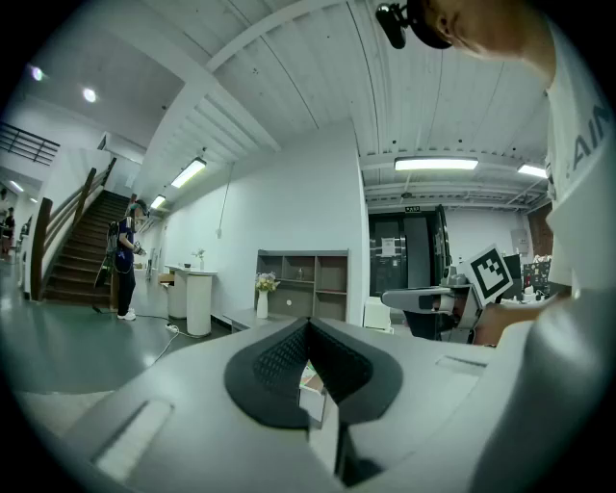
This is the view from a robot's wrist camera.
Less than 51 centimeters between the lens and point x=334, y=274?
no
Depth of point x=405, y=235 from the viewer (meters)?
3.293
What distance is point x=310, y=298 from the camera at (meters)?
1.226
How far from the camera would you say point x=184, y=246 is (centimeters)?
252.3
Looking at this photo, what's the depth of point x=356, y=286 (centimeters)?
108.9
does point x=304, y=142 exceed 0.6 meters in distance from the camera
yes
